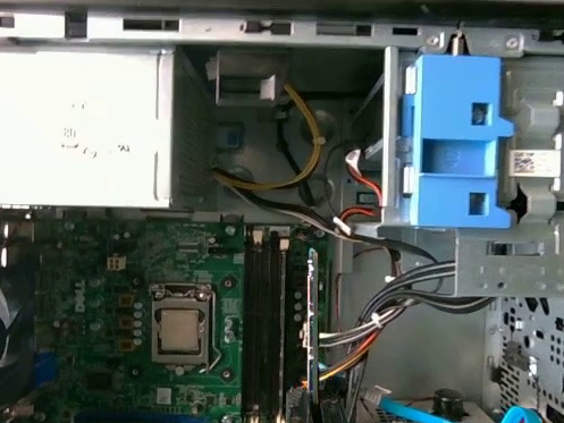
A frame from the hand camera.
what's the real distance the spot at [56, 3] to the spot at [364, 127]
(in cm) 19.3
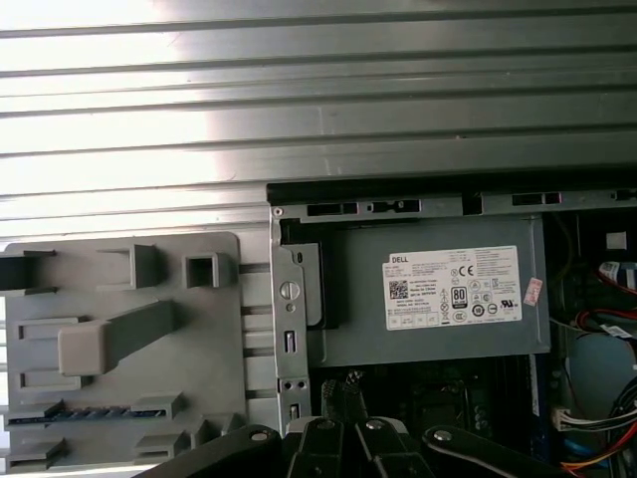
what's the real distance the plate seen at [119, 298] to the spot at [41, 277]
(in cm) 7.7
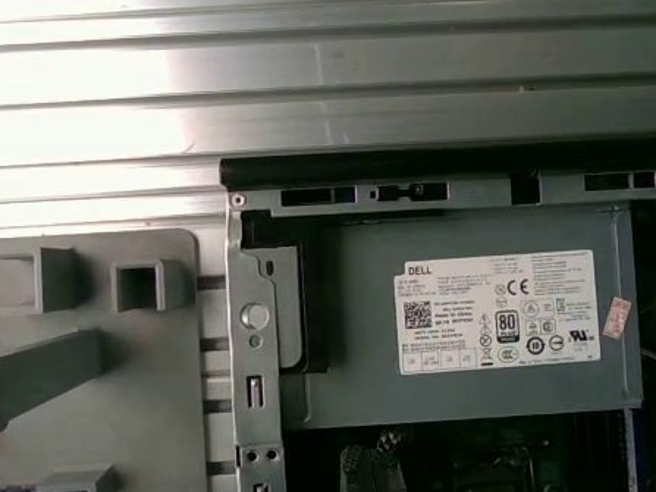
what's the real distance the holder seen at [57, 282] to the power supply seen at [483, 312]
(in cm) 25.6
